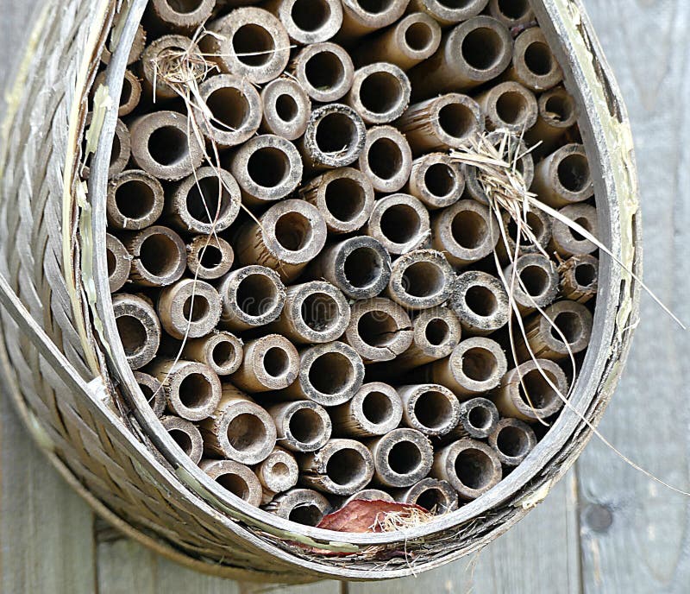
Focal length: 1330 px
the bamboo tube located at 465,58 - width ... 1.1 centimeters
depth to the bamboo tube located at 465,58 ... 23.9 centimeters
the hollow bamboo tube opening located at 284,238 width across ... 1.2 centimeters
